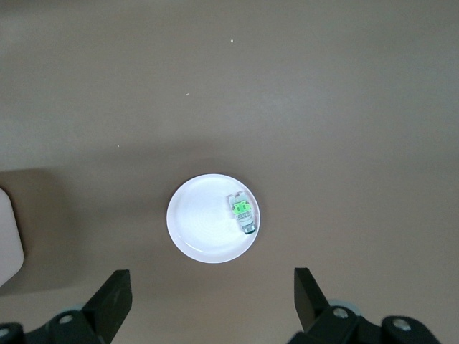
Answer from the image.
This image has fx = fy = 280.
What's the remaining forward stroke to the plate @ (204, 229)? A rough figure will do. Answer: 39 cm
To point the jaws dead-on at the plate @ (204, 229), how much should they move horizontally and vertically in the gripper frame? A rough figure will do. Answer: 4 cm left; 10 cm down
